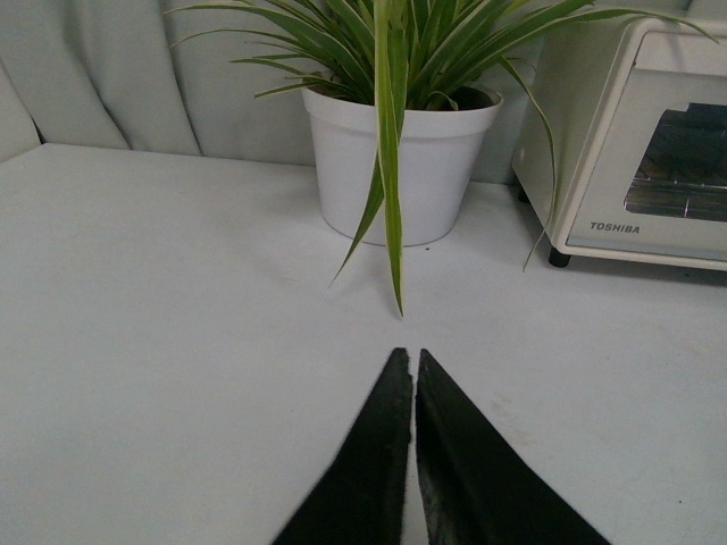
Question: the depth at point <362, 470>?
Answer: 64 mm

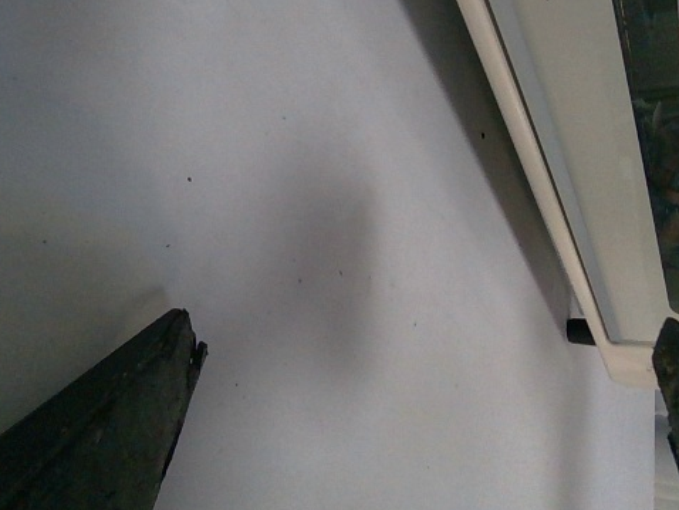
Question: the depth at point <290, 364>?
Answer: 141 mm

